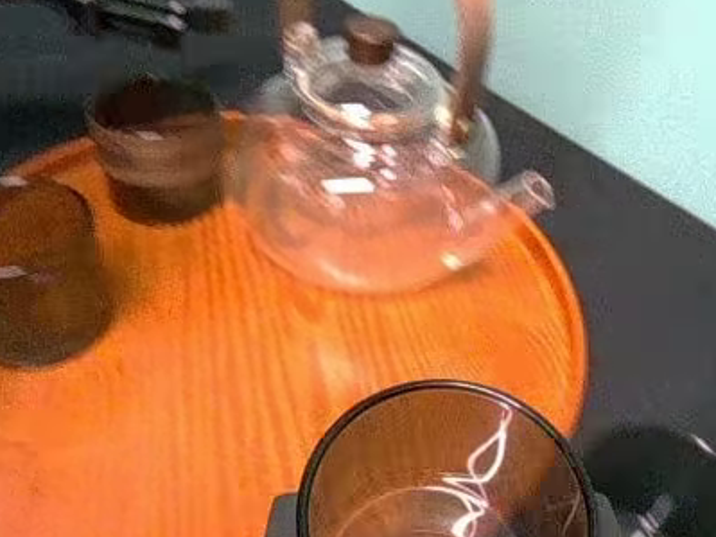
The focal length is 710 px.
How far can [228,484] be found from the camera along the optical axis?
0.940 feet

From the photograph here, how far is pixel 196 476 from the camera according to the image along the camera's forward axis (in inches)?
11.35

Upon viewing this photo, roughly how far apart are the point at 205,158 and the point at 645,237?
267 millimetres

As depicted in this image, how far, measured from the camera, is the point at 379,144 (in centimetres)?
33.7

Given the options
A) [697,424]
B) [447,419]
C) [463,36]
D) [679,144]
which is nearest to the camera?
[447,419]

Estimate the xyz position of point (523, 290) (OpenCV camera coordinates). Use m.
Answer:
(0.091, 0.012, 0.382)

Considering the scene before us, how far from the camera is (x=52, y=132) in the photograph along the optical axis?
489mm

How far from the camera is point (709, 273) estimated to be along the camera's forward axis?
0.41 m

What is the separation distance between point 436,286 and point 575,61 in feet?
0.74

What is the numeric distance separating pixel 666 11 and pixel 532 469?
0.36 metres

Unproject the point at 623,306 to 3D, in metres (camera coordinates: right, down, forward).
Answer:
(0.147, 0.021, 0.381)

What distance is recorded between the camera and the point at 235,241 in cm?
40.5

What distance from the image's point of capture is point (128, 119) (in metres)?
0.42

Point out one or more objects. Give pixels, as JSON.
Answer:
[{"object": "glass", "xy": [447, 512]}]

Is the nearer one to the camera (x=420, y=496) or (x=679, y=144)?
(x=420, y=496)

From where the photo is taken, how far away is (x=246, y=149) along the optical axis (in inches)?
14.52

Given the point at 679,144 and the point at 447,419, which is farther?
the point at 679,144

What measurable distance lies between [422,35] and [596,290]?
1.071 feet
